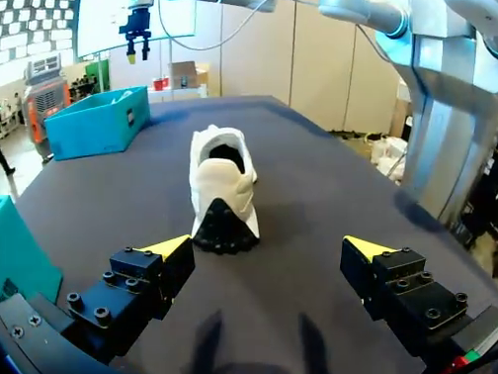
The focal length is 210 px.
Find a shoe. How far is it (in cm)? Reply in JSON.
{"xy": [220, 186], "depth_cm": 22.1}
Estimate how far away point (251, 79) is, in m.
2.239
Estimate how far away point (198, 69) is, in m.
1.864
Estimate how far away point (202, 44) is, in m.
1.969
